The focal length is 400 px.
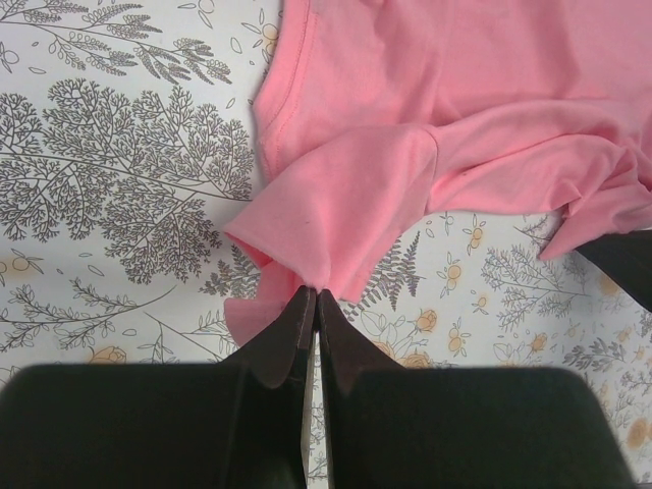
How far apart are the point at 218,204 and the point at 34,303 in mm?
106

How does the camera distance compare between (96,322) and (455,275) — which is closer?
(96,322)

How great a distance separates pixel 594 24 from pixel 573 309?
0.254 m

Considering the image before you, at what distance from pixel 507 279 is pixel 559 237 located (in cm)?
6.3

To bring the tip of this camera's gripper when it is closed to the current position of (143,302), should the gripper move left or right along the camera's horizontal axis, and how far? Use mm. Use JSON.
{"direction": "left", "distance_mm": 96}

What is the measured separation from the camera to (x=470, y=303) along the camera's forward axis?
12.78 inches

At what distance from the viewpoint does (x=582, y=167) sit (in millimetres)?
338

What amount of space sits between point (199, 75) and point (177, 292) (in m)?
0.121

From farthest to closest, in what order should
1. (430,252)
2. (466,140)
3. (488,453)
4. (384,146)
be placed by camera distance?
(430,252) → (466,140) → (384,146) → (488,453)

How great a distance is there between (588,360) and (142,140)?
45.3 cm

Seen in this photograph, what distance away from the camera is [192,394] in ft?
0.103

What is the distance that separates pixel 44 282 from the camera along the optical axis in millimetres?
200

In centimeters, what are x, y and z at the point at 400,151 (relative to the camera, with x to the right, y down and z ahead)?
(4.9, -5.8, 23.8)

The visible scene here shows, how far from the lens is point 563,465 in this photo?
2.8cm

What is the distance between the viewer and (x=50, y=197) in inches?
7.72

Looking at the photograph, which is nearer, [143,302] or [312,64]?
[143,302]

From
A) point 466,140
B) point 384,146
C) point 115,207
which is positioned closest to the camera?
point 115,207

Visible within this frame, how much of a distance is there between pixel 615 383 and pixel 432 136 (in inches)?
15.08

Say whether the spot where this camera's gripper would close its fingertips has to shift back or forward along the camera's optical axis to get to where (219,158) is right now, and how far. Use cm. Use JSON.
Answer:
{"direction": "forward", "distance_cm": 7.8}

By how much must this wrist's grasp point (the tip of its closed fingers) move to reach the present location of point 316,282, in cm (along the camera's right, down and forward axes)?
(0.1, -0.4, 1.2)

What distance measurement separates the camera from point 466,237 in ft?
1.025

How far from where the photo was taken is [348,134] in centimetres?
24.2

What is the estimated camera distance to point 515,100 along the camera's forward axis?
31.2 cm

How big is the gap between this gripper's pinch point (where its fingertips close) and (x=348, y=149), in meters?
0.119

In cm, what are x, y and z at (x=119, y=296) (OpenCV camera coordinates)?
(-10.8, 2.6, 21.6)

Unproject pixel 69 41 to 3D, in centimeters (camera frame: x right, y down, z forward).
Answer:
(-12.0, -10.0, 19.0)
